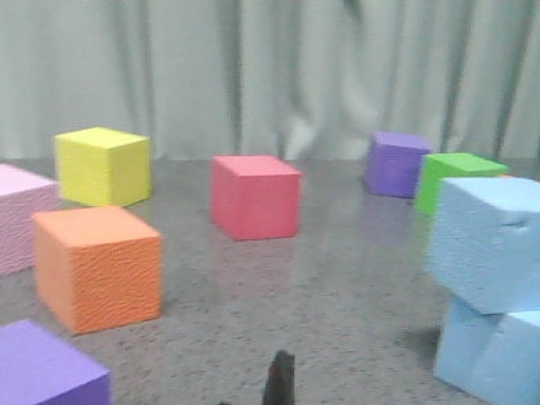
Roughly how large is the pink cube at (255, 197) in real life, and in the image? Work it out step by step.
Actual span: about 8.3 cm
Endpoints: (210, 197), (299, 197)
Span in the image = 299 - 210 = 89 px
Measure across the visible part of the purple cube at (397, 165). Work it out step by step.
Actual span: about 6.8 cm
Endpoints: (394, 195), (402, 134)
Span in the image = sqrt((402 - 394)^2 + (195 - 134)^2) = 62 px
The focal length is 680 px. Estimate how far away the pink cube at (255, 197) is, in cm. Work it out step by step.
Depth = focal length * actual span / span in the image = 680 * 8.3 / 89 = 63.4 cm
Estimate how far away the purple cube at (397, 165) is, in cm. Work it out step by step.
Depth = focal length * actual span / span in the image = 680 * 6.8 / 62 = 74.6 cm
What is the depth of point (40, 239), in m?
0.43
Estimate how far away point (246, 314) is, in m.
0.47
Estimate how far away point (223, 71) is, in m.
0.80
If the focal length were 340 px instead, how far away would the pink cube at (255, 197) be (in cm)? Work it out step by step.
Depth = focal length * actual span / span in the image = 340 * 8.3 / 89 = 31.7 cm
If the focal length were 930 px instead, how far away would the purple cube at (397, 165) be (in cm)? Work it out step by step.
Depth = focal length * actual span / span in the image = 930 * 6.8 / 62 = 102.0 cm
